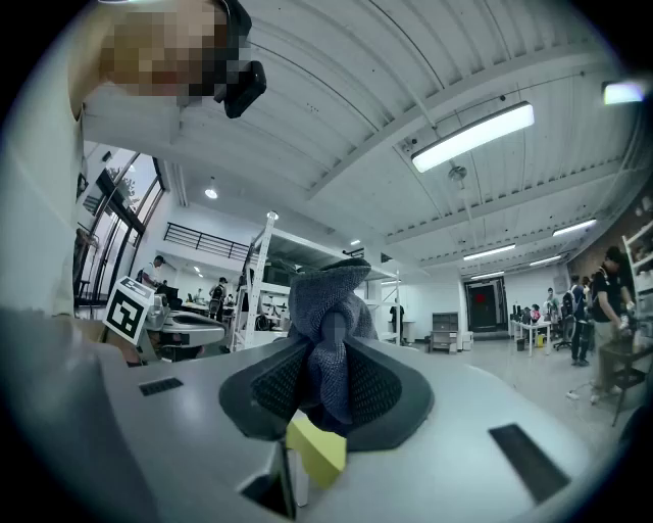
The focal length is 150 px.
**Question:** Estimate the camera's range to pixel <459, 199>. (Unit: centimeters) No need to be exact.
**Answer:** ~182 centimeters

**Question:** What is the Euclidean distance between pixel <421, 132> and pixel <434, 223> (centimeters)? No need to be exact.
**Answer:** ~173 centimeters

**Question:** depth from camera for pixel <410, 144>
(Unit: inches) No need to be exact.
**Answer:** ~49 inches

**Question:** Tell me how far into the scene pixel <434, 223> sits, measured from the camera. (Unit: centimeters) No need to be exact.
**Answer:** ~240 centimeters

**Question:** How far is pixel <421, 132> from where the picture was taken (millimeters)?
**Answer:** ~1090 millimeters

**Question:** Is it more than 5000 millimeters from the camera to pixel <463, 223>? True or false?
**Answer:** false

